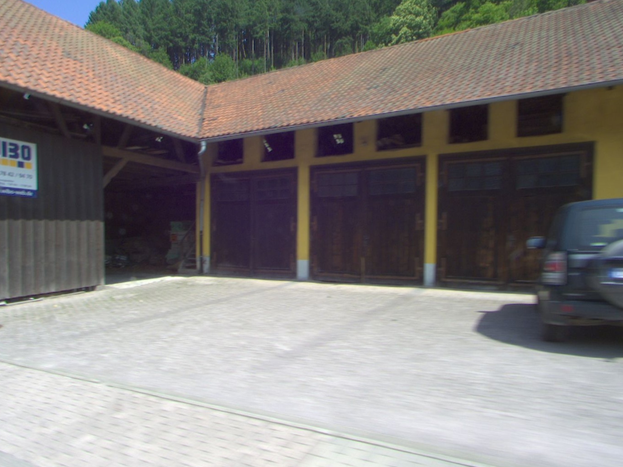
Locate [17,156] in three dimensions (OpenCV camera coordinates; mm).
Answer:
(-6897, -1757, 10006)

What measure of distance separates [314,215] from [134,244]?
442 inches

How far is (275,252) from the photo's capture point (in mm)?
14682

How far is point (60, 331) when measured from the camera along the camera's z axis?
23.9 ft

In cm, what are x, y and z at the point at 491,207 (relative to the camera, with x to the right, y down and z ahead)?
(454, -62, 1190)

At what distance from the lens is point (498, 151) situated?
11.9 meters

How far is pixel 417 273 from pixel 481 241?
1807mm

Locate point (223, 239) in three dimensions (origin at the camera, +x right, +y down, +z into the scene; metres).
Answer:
(-3.14, 0.21, 15.64)

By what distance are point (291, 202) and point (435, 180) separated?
14.6ft

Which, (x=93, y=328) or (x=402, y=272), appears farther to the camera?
(x=402, y=272)

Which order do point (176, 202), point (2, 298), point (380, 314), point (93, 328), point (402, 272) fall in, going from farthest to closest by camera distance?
point (176, 202) > point (402, 272) > point (2, 298) > point (380, 314) > point (93, 328)

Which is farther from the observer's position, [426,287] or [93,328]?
[426,287]

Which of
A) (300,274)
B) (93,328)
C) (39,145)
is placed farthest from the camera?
(300,274)

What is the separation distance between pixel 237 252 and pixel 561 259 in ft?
36.3

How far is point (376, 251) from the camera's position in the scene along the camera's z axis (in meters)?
13.2

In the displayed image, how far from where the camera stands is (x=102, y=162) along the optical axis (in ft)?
39.9

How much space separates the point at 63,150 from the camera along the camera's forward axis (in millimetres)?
11036

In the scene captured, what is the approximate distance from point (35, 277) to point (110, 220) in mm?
12294

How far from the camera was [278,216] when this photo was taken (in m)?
14.7

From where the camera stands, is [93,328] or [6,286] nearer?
[93,328]

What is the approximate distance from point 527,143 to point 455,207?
2186 mm

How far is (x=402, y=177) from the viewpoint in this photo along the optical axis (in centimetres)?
1292

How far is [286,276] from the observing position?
14.5m
